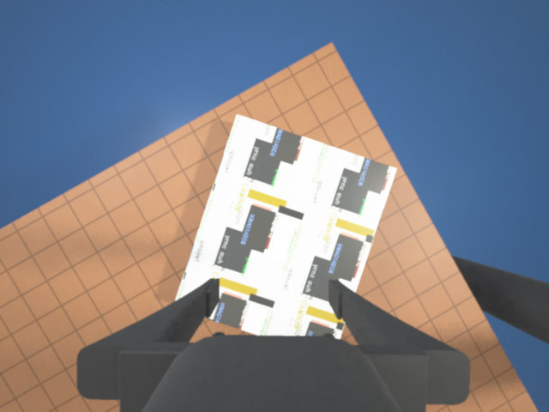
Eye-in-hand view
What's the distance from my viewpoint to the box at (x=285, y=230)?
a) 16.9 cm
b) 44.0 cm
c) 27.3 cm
c

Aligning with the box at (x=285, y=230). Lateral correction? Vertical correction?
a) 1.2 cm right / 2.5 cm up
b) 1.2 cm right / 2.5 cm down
a

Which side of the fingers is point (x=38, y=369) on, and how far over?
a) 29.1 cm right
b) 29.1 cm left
b

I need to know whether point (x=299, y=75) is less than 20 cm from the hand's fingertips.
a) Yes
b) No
b

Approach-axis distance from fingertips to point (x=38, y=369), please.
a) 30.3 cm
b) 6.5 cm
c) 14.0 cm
c

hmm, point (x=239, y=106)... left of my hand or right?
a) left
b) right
a

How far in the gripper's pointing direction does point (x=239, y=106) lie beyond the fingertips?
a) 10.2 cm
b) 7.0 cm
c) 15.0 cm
c

